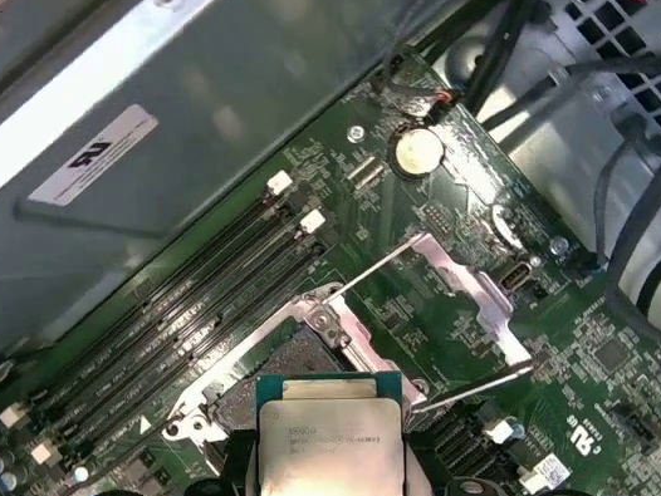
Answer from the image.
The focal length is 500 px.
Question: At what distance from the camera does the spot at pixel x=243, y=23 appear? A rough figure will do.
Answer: 0.10 m.

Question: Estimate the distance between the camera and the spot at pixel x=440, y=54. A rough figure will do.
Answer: 0.24 m.

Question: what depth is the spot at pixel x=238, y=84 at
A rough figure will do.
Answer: 0.13 m.

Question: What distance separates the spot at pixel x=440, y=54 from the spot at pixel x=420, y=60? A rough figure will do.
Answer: 0.02 m.

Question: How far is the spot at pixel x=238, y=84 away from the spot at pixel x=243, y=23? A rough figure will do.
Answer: 0.03 m.

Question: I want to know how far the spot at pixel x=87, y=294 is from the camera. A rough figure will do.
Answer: 0.20 m.

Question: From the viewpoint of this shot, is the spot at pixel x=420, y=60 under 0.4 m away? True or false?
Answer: True.

